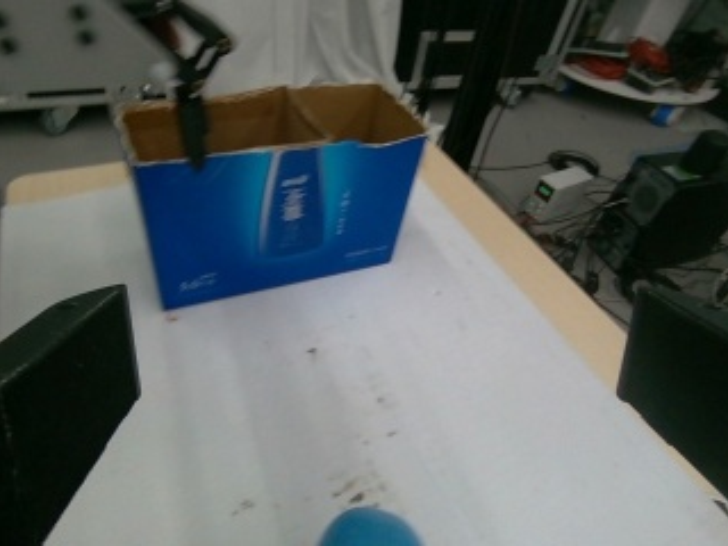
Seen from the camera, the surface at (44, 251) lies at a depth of 48 cm.
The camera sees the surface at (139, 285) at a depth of 47 cm.
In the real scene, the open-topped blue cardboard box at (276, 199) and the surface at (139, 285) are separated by 17 cm, point to point.
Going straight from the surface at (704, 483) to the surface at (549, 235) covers 143 cm.
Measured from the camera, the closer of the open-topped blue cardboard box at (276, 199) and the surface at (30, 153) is the open-topped blue cardboard box at (276, 199).
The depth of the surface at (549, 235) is 177 cm.
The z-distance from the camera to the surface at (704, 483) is 42 cm.
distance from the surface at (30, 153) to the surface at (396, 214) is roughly 171 cm
